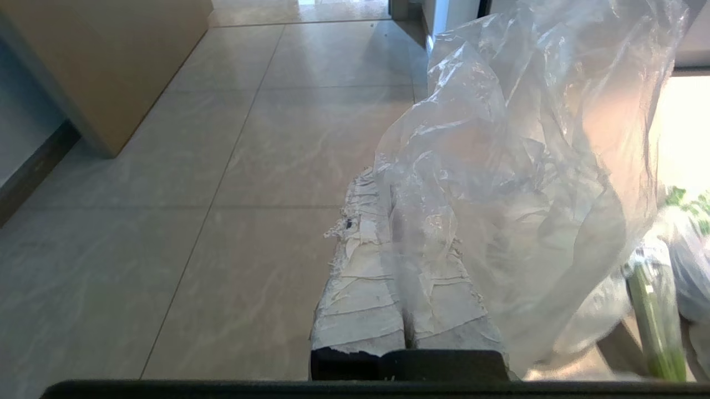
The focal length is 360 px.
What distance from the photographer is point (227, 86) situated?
144.2cm

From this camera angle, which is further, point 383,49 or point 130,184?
point 383,49

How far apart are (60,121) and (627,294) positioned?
1658 mm

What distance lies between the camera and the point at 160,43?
141.9 cm

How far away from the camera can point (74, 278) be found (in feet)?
2.89

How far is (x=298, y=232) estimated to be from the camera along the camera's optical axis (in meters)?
0.94

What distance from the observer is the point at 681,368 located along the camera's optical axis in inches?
25.90

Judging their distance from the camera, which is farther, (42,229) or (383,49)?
(383,49)

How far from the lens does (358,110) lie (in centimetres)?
127.9

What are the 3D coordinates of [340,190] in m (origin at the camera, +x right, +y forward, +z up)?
(-0.044, 1.020, 0.030)

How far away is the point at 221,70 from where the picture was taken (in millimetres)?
1529

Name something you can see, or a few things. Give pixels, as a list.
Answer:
- trash bag (515,167)

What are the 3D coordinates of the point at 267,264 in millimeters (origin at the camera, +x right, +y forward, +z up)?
(-214, 878, -154)

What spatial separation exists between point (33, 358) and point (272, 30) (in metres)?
1.58

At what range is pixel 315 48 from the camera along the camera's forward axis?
161.3 cm

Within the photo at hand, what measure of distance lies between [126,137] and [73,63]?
27.1 centimetres

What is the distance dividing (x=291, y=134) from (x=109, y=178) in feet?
1.91

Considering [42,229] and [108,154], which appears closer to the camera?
[42,229]
